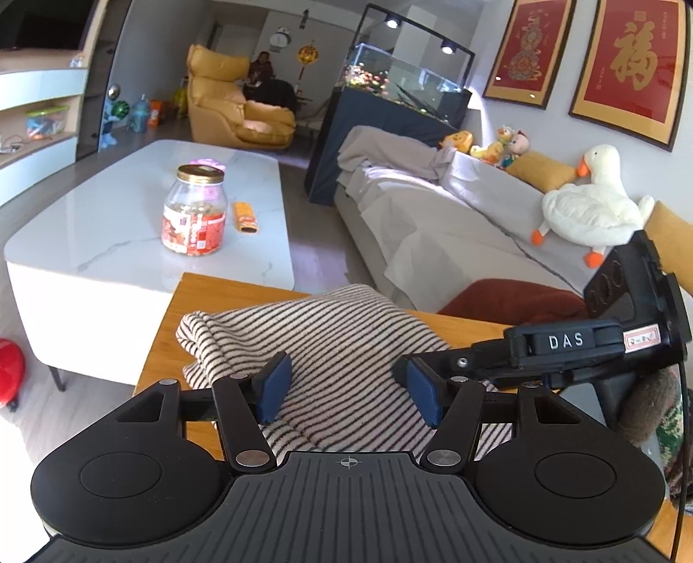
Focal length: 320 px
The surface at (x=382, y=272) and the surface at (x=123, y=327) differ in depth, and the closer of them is the surface at (x=123, y=327).
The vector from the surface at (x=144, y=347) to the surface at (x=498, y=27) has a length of 302 cm.
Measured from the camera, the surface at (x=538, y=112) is 152 cm away.
